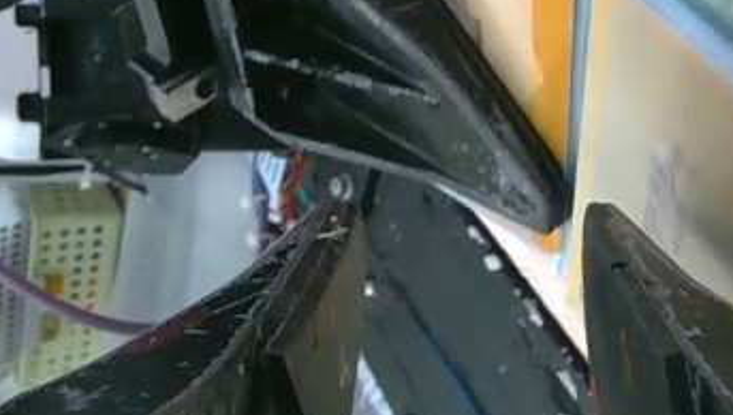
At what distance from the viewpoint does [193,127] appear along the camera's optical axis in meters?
0.481

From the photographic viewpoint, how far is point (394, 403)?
458 millimetres

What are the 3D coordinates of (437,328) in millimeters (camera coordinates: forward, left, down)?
(427, -33, 54)

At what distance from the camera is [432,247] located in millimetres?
430

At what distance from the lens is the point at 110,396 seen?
80 mm

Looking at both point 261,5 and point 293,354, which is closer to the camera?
point 293,354

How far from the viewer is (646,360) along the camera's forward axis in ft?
0.296

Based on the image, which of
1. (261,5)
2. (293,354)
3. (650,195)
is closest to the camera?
(293,354)

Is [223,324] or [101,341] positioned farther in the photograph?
[101,341]

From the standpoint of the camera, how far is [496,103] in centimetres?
18.3

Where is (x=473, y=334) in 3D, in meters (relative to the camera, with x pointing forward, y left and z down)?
(0.402, -0.047, 0.054)

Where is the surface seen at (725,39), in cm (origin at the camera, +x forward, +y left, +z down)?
(12.3, -5.0, -2.3)

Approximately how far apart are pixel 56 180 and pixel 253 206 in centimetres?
31.5

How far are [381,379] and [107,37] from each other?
21.2 centimetres

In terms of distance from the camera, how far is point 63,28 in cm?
45.2

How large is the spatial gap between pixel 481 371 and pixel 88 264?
0.633 metres

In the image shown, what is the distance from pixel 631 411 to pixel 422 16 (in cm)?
10.3

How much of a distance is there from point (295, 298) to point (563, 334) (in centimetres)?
26.4

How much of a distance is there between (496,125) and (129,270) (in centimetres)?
78.2

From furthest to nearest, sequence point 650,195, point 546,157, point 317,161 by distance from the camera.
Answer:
point 317,161 → point 546,157 → point 650,195

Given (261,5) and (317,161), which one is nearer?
(261,5)

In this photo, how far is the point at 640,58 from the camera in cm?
14.2

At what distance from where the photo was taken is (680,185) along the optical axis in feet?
0.470
